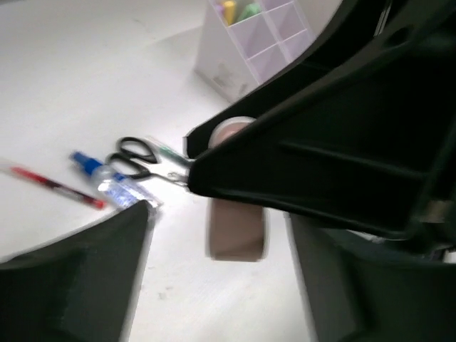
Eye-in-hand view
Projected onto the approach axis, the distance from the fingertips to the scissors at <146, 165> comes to 17.3 cm.
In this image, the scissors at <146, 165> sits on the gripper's left.
